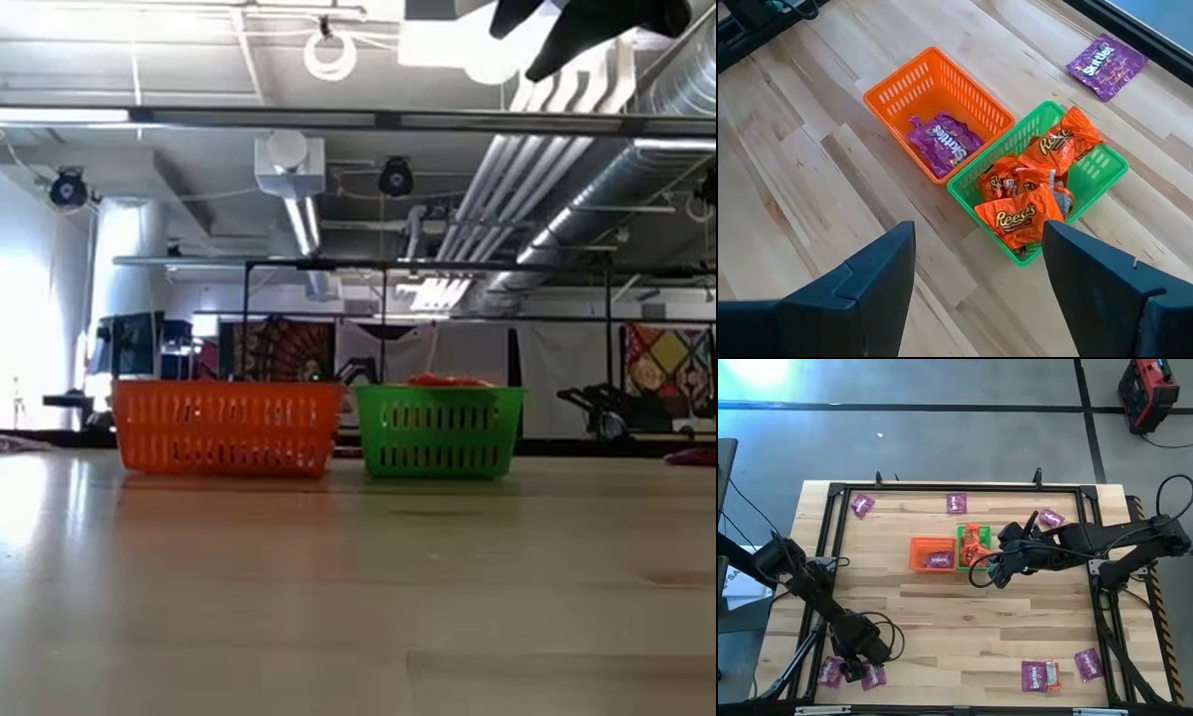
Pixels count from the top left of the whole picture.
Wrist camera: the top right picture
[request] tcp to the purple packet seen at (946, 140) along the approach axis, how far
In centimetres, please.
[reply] Around 28.7 cm to go.
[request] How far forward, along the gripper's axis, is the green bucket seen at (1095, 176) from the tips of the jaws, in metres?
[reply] 0.247 m in the pointing direction.
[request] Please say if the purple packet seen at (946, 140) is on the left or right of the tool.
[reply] Left, that's it.
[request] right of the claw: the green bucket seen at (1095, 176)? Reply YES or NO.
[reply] YES
